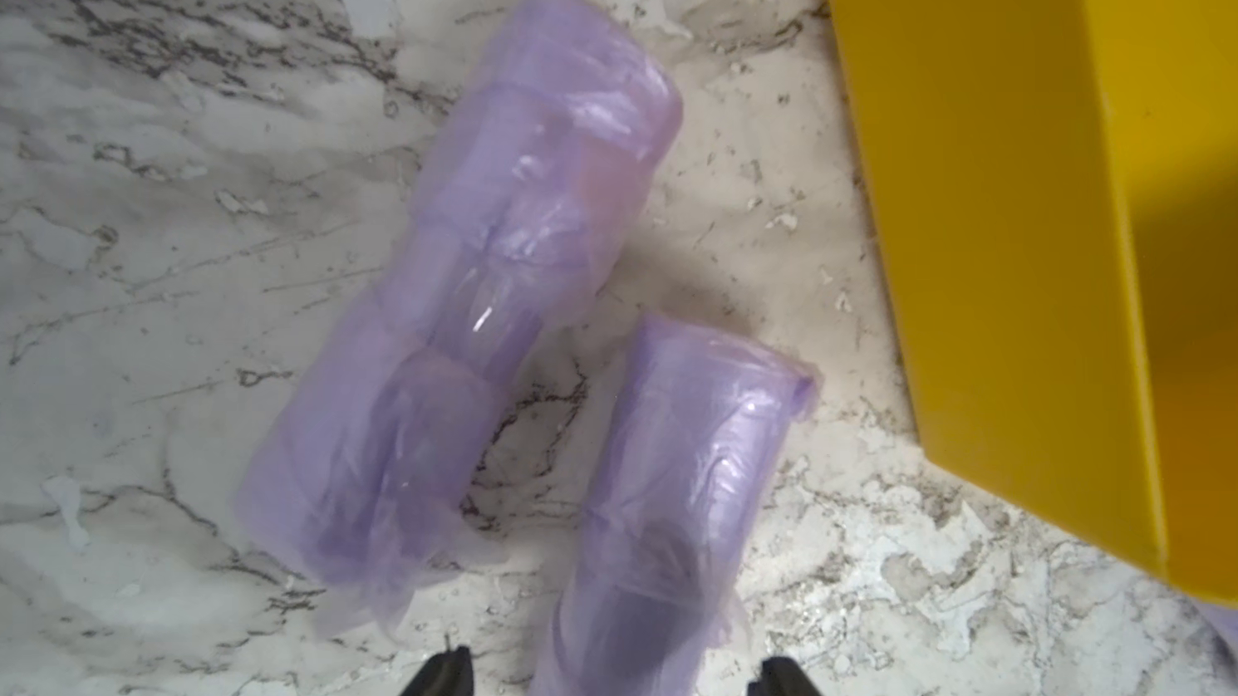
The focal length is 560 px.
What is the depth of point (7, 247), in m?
0.117
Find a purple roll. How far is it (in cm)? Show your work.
Position in the image: (710, 404)
Edges: (577, 565), (721, 615)
Size in pixels = sqrt((721 - 577)^2 + (615 - 565)^2) = 152 px
True size ≈ 3.0 cm
Distance = focal length * true size / size in pixels = 560 * 3.0 / 152 = 11.1 cm
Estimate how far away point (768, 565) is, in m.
0.143
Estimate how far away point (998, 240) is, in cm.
9.4
